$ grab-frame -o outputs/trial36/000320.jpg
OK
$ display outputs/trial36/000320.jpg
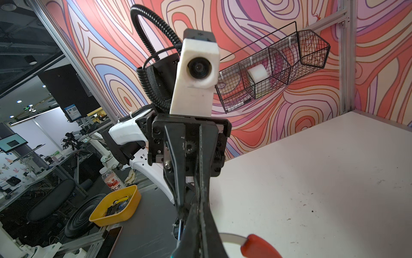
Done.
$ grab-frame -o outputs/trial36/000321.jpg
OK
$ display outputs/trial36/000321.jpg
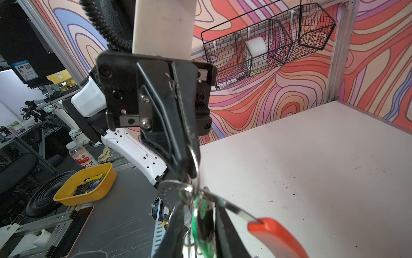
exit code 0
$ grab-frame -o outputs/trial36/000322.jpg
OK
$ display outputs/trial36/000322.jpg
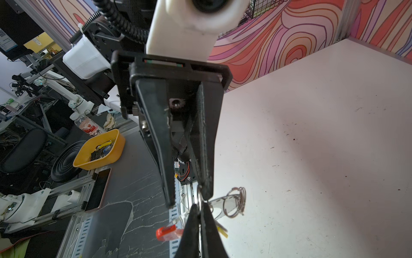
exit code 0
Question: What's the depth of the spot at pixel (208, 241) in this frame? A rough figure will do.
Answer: around 63 mm

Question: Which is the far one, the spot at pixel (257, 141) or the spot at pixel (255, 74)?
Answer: the spot at pixel (255, 74)

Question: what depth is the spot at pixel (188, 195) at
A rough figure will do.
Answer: around 463 mm

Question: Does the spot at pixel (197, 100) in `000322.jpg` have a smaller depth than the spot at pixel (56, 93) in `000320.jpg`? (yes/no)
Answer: yes

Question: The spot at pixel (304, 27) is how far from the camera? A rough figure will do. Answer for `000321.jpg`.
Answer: around 538 mm

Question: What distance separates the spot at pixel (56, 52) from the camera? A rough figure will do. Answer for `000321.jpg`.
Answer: around 507 mm

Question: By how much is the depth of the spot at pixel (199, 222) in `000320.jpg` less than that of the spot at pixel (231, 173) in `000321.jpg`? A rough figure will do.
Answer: 459 mm

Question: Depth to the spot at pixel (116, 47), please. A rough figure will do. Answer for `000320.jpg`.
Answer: around 593 mm

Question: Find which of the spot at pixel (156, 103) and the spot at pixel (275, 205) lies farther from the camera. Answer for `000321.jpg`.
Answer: the spot at pixel (275, 205)

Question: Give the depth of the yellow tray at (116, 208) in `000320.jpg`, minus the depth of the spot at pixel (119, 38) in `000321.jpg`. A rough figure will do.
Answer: 632 mm

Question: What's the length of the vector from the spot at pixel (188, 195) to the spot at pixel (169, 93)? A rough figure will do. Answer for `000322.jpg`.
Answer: around 412 mm

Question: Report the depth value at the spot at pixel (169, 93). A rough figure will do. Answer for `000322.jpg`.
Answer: around 119 mm

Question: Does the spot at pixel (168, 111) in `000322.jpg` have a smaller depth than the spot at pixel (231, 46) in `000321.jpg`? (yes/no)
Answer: yes

